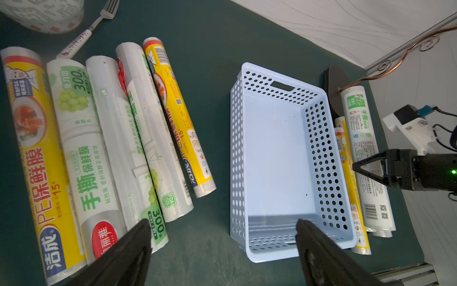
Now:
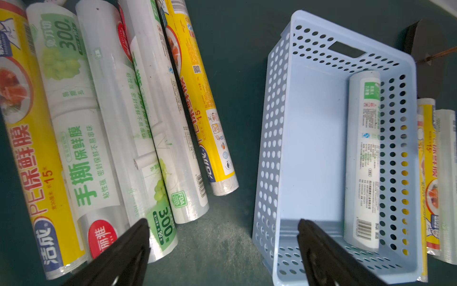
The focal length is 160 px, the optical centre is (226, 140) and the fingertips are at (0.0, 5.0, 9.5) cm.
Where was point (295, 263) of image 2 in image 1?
[265, 244]
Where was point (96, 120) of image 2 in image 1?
[99, 141]
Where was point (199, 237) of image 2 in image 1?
[186, 238]
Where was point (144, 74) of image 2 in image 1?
[139, 106]
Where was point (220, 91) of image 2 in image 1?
[197, 116]
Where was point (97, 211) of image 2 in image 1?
[100, 214]
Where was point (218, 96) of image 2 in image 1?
[196, 120]
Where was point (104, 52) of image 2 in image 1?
[108, 91]
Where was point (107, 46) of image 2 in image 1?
[110, 87]
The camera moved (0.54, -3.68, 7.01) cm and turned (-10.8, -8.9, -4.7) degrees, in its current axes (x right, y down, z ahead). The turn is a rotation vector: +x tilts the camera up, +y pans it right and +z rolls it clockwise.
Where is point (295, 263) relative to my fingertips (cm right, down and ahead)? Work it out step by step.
Match in image 1: (265, 244)
Lens distortion: small
Corrected for the turn = (265, 244) rotated by (10.8, 8.9, 4.7) degrees = (280, 212)
Disparity in y = 212 - 263 = -51 px
Pixels from centre = 212 - 140 = 72 px
Depth = (focal length * move down - pixels from centre * move ahead) / disparity = (160 * (-3.68) - 72 * 7.01) / (-51) = (-588.8 - 504.72) / (-51) = -1093.52 / (-51) = 21.4 cm
Right of the camera ~ 9.2 cm
Down from the camera ~ 15.5 cm
From the fingertips = (right, down, depth) - fingertips = (9.2, 15.5, 21.4) - (0.0, 5.0, 9.5) = (9.2, 10.5, 11.9) cm
Between the fingers? no
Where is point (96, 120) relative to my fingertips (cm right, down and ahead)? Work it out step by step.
Match in image 1: (99, 141)
Lens distortion: small
Corrected for the turn = (99, 141) rotated by (10.8, 8.9, 4.7) degrees = (135, 103)
Disparity in x = 135 - 96 = 39 px
Pixels from centre = 135 - 226 = -91 px
Depth = (focal length * move right - pixels from centre * move ahead) / disparity = (160 * 0.54 - (-91) * 7.01) / 39 = (86.4 - (-637.91)) / 39 = 724.31 / 39 = 18.6 cm
Right of the camera ~ -15.2 cm
Down from the camera ~ -2.2 cm
From the fingertips = (right, down, depth) - fingertips = (-15.2, -2.2, 18.6) - (0.0, 5.0, 9.5) = (-15.2, -7.2, 9.1) cm
Between the fingers? no
